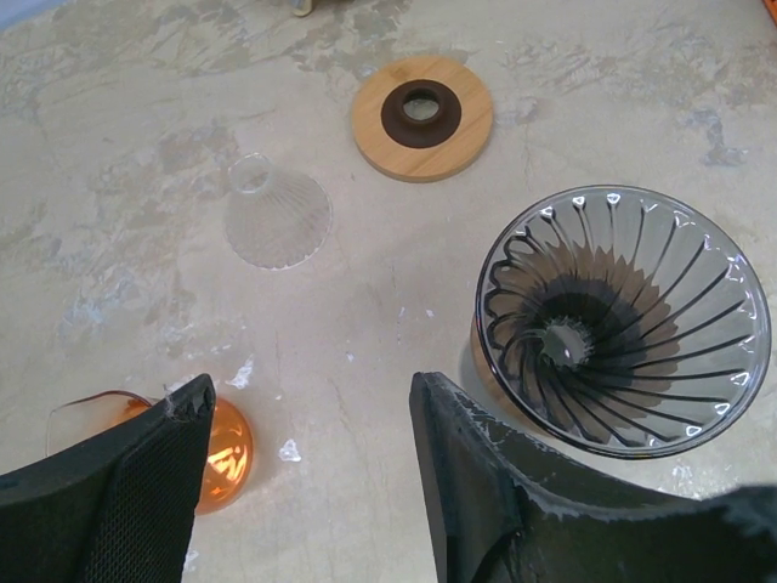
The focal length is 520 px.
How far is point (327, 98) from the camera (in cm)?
47.7
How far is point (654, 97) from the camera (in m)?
0.440
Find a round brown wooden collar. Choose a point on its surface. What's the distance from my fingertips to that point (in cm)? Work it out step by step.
Where the fingertips would meet: at (322, 385), depth: about 14.8 cm
Round brown wooden collar: at (419, 148), depth: about 43.9 cm
Forward = object depth - fingertip depth = 43.9 - 14.8 = 29.1 cm
Right of the fingertips: about 6.6 cm
Down from the fingertips: about -14.9 cm
Straight-line distance = sqrt(forward^2 + right^2 + down^2) = sqrt(29.1^2 + 6.6^2 + (-14.9)^2) = 33.4 cm
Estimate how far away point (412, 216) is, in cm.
43.6
